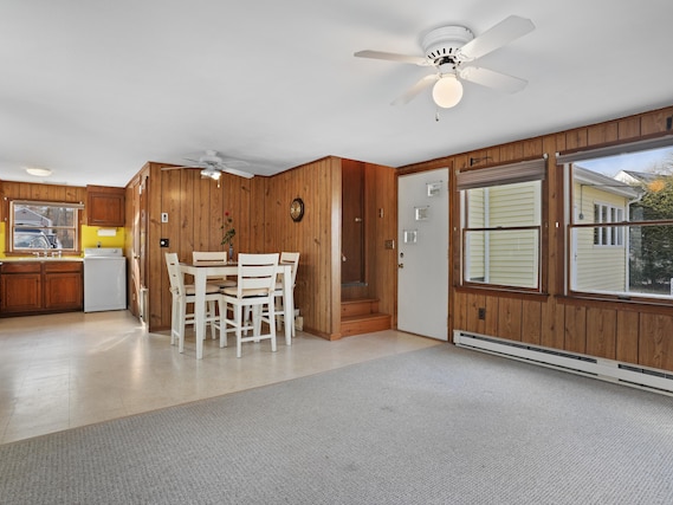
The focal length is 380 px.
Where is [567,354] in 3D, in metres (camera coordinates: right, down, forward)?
(2.20, 0.97, 3.52)

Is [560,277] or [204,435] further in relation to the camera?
[560,277]

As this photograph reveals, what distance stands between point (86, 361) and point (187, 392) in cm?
156

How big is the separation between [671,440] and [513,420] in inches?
34.7

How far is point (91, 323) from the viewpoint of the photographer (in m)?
5.86

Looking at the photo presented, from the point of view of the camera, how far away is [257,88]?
2.78 meters

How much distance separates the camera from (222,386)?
3158mm

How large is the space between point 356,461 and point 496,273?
2955mm

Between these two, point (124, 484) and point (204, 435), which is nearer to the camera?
point (124, 484)

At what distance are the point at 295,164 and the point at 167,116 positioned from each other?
2136 mm

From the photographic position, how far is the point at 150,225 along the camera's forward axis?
17.3ft

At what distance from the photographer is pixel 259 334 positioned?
4687 mm

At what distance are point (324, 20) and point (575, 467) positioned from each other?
2670mm

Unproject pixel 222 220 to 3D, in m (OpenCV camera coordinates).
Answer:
(-1.73, -0.49, 5.85)

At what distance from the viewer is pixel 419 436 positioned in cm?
228

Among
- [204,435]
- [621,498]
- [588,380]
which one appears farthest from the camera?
[588,380]

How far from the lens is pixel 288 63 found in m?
2.40

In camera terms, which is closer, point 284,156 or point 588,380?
point 588,380

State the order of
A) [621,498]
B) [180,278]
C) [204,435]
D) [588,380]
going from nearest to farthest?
[621,498], [204,435], [588,380], [180,278]

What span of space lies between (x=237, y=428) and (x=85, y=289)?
18.8 feet

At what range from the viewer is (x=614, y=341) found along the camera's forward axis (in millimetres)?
3213

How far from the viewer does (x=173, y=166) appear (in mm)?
5445

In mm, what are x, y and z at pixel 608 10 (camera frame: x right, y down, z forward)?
(1326, -1182, 1792)
